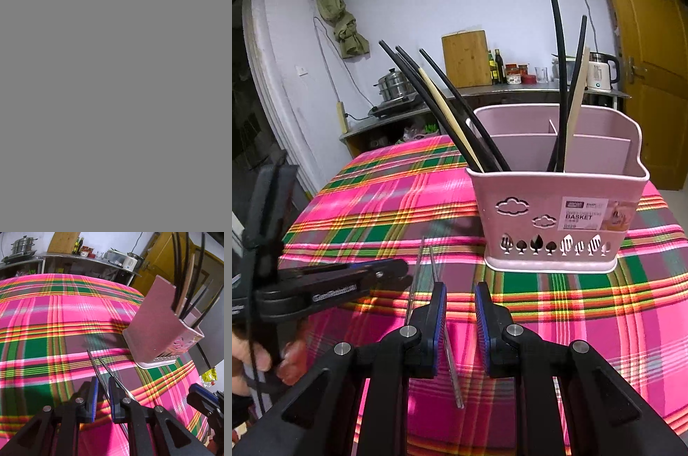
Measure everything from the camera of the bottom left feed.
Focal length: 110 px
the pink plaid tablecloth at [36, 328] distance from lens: 14.5 cm
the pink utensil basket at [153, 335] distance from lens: 15.6 cm
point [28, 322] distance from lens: 14.2 cm
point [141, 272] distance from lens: 115.9 cm
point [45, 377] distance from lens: 11.0 cm
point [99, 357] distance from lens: 16.3 cm
